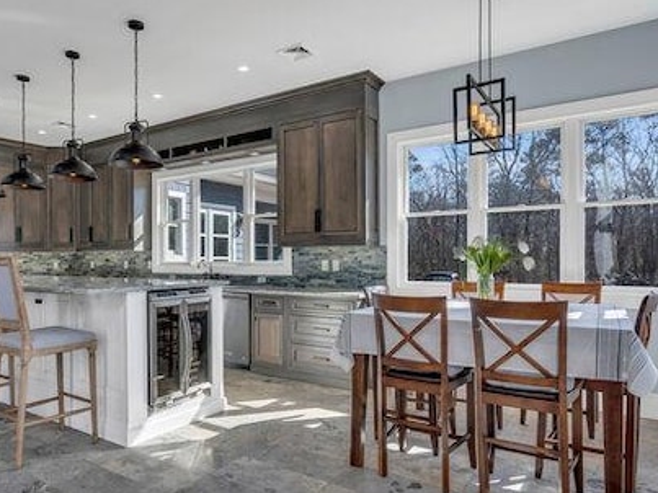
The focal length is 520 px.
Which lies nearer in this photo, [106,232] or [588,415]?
[588,415]

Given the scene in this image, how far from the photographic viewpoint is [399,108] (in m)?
5.18

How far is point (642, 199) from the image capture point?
4273 mm

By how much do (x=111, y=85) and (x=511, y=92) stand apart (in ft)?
12.1

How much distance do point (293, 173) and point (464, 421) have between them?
2864mm

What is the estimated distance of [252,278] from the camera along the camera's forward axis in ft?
20.0

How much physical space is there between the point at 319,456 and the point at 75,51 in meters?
3.62

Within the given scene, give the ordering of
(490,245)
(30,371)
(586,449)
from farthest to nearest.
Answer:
(30,371), (490,245), (586,449)

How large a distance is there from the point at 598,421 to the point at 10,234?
7.25 meters

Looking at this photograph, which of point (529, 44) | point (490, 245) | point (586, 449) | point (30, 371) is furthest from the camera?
point (529, 44)

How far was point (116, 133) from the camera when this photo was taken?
6964 millimetres

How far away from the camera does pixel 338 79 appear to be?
5099 millimetres

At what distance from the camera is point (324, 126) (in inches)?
206

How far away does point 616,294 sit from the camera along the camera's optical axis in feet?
14.0

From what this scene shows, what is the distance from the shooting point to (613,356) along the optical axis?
8.00 feet

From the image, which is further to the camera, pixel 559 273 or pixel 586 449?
pixel 559 273

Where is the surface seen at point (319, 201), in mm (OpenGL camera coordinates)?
(-114, 445, -5248)

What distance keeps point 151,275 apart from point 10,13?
4091 mm

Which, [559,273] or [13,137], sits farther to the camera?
[13,137]

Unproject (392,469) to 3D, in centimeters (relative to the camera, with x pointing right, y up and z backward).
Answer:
(35, -125, -296)

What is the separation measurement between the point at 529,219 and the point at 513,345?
2434 mm

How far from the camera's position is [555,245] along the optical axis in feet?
15.0

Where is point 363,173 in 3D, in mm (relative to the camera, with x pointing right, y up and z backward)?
(307, 688, -5065)
